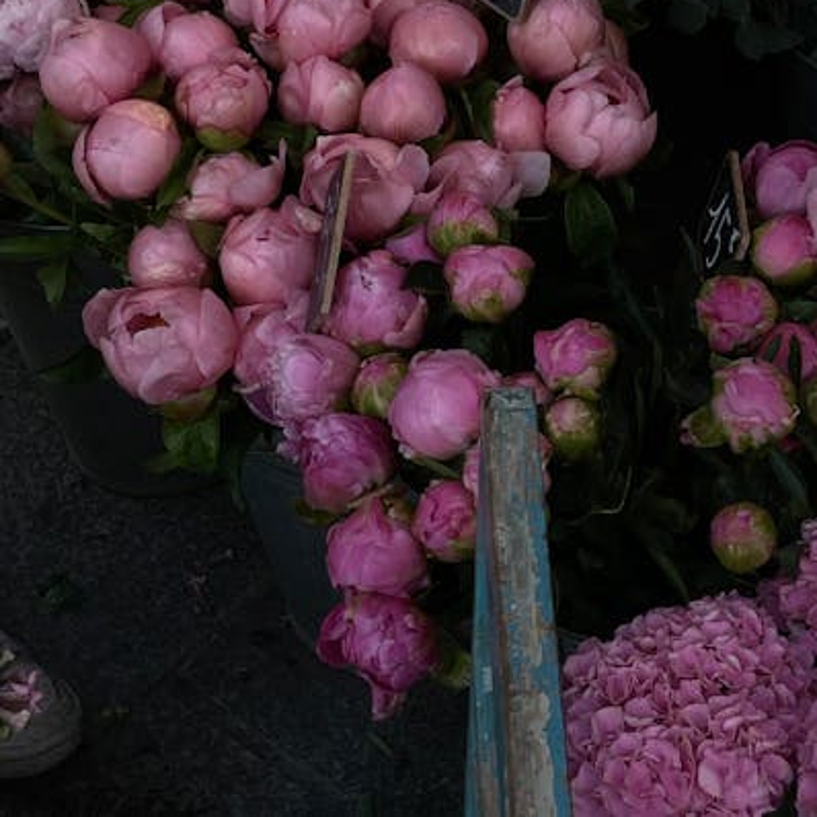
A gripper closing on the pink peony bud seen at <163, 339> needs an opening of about 0.3 feet.
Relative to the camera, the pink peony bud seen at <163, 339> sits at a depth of 4.7 feet.
